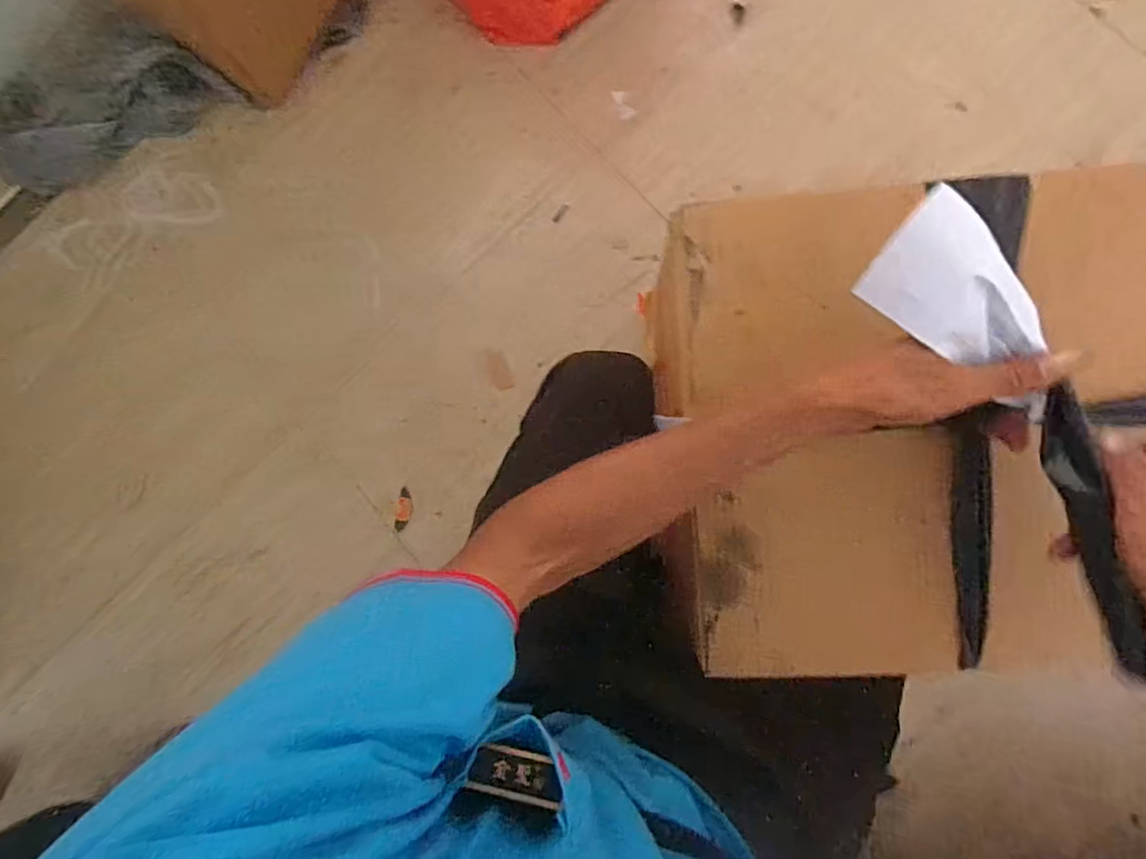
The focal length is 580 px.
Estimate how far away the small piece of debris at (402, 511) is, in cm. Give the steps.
Edge pixels: (407, 486), (400, 532)
Actual size ≈ 6.7 cm
Size in the image = √((407 − 400)² + (532 − 486)²) = 47 px
Depth = focal length × actual size ÷ size in the image = 580 × 6.7 ÷ 47 = 82.7 cm
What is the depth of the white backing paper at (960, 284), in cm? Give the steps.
Edge pixels: (897, 228), (1045, 352)
Actual size ≈ 11.4 cm
Size in the image = √((1045 − 897)² + (352 − 228)²) = 193 px
Depth = focal length × actual size ÷ size in the image = 580 × 11.4 ÷ 193 = 34.3 cm
